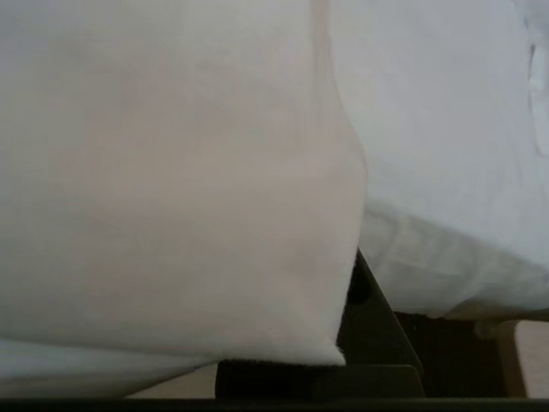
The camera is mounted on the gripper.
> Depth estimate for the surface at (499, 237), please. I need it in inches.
about 12.7 inches
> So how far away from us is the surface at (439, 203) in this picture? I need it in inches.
about 11.4 inches
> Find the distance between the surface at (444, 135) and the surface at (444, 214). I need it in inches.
about 2.6 inches
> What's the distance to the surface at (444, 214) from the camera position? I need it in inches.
about 11.5 inches
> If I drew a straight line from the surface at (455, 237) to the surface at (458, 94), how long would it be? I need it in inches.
about 5.0 inches
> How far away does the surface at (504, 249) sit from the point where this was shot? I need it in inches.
about 12.9 inches
